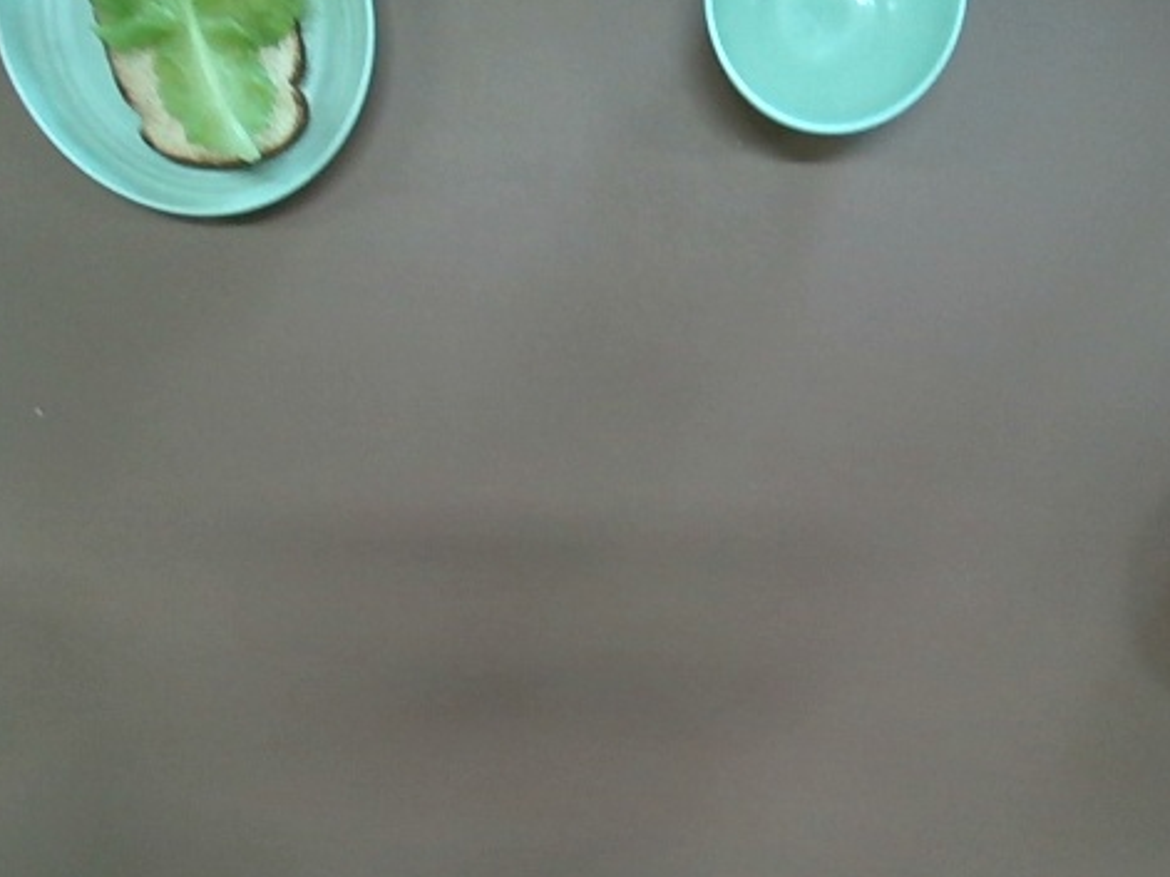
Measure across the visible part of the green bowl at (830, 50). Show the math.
Physical size ≈ 12.3 cm
Opposite edges: (716, 49), (952, 49)
Apparent size = 952 - 716 = 236 px
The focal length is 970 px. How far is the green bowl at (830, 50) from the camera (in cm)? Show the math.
Distance from the camera = focal length × physical size / apparent size = 970 × 12.3 / 236 = 50.6 cm
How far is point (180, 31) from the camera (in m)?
0.50
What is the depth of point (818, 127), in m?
0.51
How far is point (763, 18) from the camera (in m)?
0.52
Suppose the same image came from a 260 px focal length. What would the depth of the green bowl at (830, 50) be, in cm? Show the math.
Distance from the camera = focal length × physical size / apparent size = 260 × 12.3 / 236 = 13.6 cm
